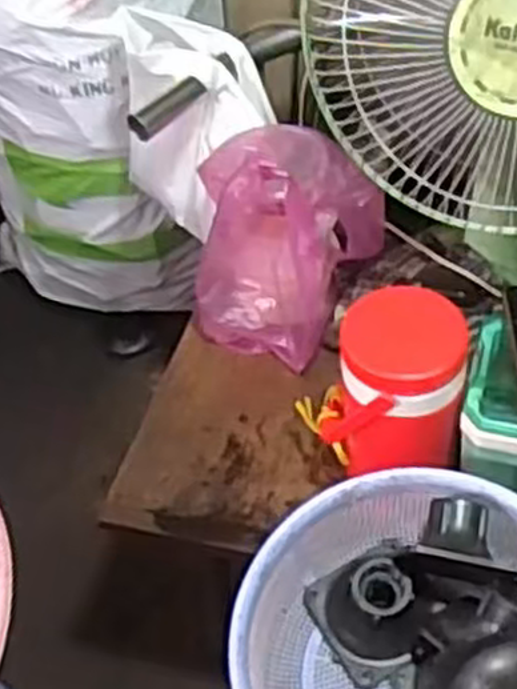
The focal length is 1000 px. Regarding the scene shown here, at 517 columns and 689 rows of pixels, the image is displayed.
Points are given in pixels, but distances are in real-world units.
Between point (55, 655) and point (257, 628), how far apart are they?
850 mm

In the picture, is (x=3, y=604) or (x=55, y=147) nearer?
(x=3, y=604)

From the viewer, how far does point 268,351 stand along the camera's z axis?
106.0cm

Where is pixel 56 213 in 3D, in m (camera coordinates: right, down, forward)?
(-0.284, -0.185, 1.436)

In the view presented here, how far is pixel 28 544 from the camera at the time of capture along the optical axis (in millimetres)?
1530

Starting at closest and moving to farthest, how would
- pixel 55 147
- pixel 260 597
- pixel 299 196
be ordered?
pixel 260 597 → pixel 299 196 → pixel 55 147

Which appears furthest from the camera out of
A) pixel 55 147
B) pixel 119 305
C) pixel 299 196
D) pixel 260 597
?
pixel 119 305

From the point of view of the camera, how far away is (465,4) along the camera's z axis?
72.4 centimetres

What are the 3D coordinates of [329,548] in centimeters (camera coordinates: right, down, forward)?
(5.7, 16.2, 79.8)

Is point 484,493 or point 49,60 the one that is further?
point 49,60

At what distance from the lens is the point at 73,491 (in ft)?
5.17

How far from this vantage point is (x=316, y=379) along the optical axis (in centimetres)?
103.1

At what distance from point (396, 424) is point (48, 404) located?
2.731 ft

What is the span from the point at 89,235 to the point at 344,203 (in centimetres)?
56.1

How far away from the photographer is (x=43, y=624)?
150.1 cm

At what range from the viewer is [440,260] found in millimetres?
1012

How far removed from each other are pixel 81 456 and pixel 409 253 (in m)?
0.74

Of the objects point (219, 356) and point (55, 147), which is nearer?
point (219, 356)

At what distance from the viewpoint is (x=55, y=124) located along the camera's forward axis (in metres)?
1.29

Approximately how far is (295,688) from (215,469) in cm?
26.6

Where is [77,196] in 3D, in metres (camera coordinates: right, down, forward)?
(-0.246, -0.203, 1.390)

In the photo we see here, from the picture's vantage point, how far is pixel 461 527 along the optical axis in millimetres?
753

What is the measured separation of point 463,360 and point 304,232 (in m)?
0.21
